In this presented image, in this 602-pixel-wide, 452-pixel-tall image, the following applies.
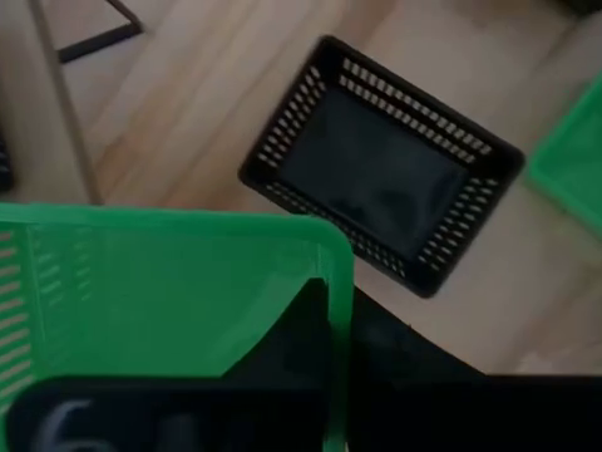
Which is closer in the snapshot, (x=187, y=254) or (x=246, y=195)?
(x=187, y=254)

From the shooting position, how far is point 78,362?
0.565 feet

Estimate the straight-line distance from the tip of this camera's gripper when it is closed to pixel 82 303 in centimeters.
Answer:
11.7

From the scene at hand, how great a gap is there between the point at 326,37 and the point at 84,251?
198 millimetres

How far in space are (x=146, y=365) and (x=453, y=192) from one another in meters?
0.25

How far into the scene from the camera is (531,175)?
260mm

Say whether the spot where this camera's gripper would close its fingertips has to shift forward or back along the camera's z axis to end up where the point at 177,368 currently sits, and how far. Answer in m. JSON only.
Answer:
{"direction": "forward", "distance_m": 0.062}

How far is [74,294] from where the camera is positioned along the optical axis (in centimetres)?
16.8

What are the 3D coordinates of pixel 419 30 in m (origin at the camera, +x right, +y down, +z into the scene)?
(0.091, -0.150, 0.313)

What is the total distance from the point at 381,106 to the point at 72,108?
0.21 metres

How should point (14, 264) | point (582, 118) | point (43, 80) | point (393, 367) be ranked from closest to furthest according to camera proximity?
point (393, 367)
point (14, 264)
point (43, 80)
point (582, 118)

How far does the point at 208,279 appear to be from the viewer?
165 mm

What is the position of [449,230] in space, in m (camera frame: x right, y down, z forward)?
(0.107, 0.003, 0.294)

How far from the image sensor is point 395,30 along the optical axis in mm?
314

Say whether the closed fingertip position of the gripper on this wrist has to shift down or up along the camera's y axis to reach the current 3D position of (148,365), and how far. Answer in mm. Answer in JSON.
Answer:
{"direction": "down", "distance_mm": 40}

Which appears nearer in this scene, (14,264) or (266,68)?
(14,264)

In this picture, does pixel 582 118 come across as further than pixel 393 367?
Yes

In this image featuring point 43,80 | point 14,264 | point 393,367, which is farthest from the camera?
point 43,80

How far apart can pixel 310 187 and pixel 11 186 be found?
0.20m

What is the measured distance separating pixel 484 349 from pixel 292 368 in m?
0.31

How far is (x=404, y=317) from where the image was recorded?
0.33 metres

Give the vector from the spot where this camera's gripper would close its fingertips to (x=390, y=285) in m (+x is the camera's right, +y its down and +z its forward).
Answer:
(0.063, 0.027, 0.216)

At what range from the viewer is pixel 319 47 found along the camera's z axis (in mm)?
267

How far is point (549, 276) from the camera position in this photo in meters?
0.31

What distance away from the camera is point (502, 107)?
1.020 feet

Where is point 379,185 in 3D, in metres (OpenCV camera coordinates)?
(0.062, -0.032, 0.321)

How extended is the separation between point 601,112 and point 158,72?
344mm
